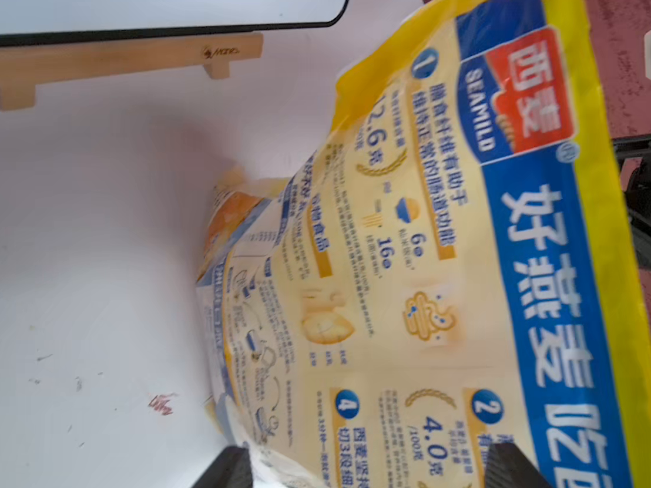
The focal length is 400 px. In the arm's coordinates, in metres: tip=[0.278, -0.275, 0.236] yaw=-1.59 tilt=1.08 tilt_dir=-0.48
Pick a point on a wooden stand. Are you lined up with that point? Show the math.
Wooden stand: pixel (113, 64)
Where the gripper would land, going straight down: (143, 448)
Gap right in the picture ≈ -0.077 m
Gap up in the picture ≈ 0.216 m
Picture right, in the arm's axes = (cos(yaw), sin(yaw)) = (cos(-1.59), sin(-1.59)) = (-0.019, -1.000)
Picture up, in the arm's axes = (-sin(yaw), cos(yaw)) = (1.000, -0.019)
Move = gap right · picture right + gap up · picture up = -0.077 · (-0.019, -1.000) + 0.216 · (1.000, -0.019) = (0.217, 0.073) m
Target = tip + move = (0.278, -0.275) + (0.217, 0.073) = (0.495, -0.202) m
Distance to move = √(0.217² + 0.073²) = 0.229 m
Lined up (within 0.02 m)? 0.229 ≥ 0.02, so no
